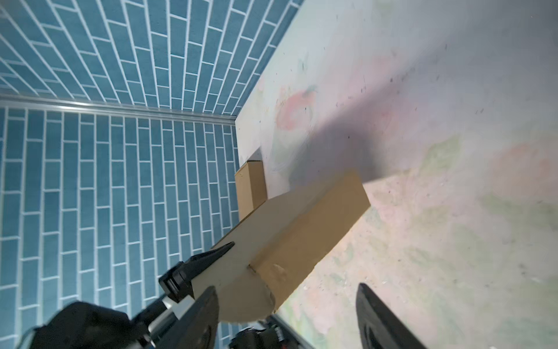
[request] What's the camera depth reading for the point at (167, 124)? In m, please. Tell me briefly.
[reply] Depth: 0.825 meters.
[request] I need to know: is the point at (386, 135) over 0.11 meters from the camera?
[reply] yep
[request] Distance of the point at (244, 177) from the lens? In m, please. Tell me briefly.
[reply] Approximately 0.662 meters.
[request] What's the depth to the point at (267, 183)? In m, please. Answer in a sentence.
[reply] It's about 0.632 meters away.
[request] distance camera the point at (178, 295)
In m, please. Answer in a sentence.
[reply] It's roughly 0.265 meters from the lens.
